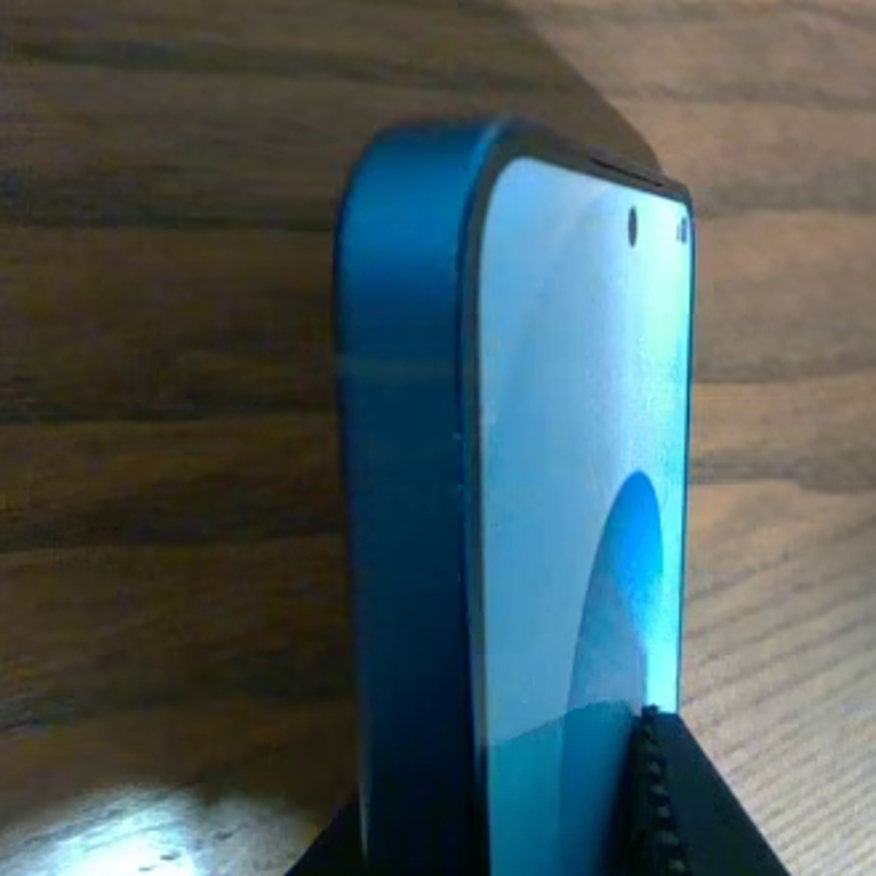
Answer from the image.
According to the wrist camera, the phone sits relative to the claw's center line at 6.0 cm up.
